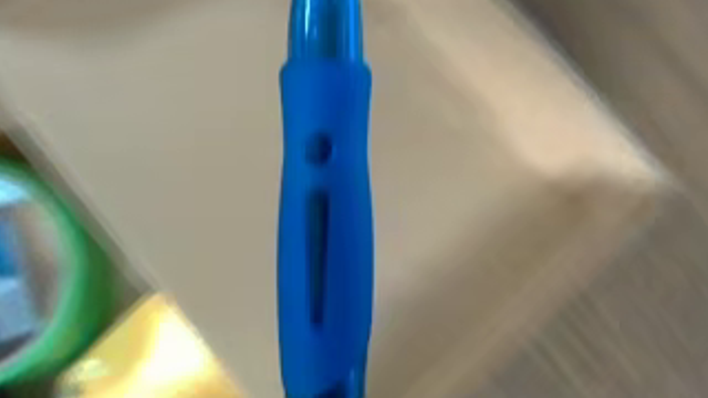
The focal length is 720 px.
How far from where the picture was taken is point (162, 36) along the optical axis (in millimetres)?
250

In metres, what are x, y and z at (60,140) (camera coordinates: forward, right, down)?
(0.235, -0.097, -0.019)

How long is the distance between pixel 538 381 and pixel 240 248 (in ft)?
0.523

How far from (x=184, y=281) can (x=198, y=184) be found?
0.033 metres

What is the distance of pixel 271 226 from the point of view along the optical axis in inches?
9.26

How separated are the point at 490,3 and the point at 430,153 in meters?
0.053

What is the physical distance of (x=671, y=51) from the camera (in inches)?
13.61

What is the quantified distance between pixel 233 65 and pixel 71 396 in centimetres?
15.8

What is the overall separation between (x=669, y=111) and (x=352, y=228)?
0.296 metres

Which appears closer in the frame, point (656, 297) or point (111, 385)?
point (111, 385)

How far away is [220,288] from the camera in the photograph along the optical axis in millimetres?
227

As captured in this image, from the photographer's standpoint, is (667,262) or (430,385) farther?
(667,262)

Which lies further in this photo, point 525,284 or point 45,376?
point 45,376

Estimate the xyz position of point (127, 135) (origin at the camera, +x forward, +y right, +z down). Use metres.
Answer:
(0.238, -0.076, -0.021)

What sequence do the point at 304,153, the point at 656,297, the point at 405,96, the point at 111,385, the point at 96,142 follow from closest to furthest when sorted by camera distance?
the point at 304,153
the point at 96,142
the point at 405,96
the point at 111,385
the point at 656,297

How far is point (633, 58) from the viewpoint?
13.58 inches

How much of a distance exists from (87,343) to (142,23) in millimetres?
137

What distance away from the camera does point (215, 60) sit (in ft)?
0.822

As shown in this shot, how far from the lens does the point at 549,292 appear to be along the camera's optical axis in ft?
0.701

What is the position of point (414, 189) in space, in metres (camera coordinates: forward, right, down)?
(0.246, 0.021, -0.003)

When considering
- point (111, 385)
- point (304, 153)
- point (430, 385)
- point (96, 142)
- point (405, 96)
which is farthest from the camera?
point (111, 385)

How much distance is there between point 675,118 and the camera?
340 mm

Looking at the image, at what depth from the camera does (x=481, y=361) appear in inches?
8.27
